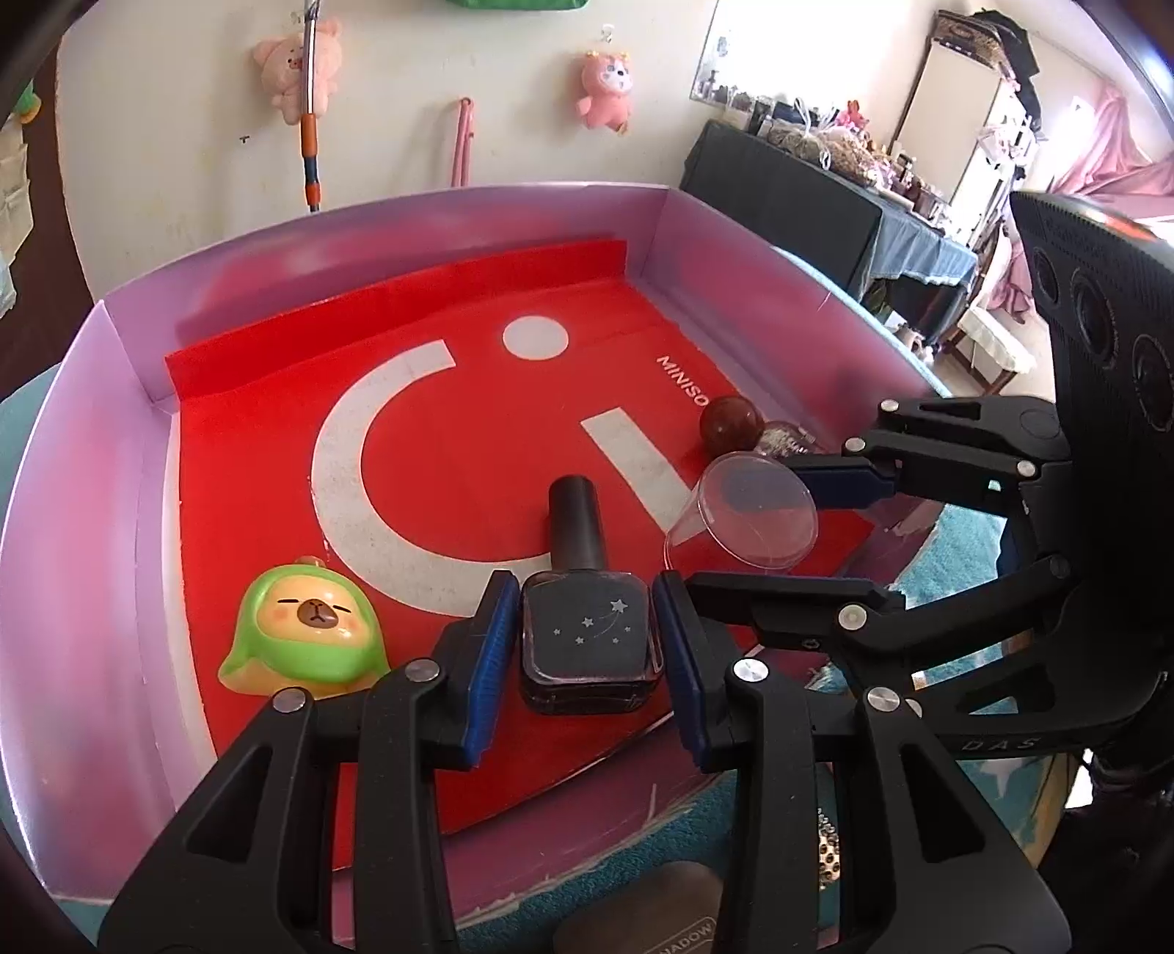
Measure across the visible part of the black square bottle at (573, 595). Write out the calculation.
Physical size ~ 3.2 cm
Endpoints: (522, 595), (648, 595)
Size in the image = 648 - 522 = 126 px
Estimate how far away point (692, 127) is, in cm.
109.7
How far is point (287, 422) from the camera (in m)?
0.158
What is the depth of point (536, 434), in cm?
17.8
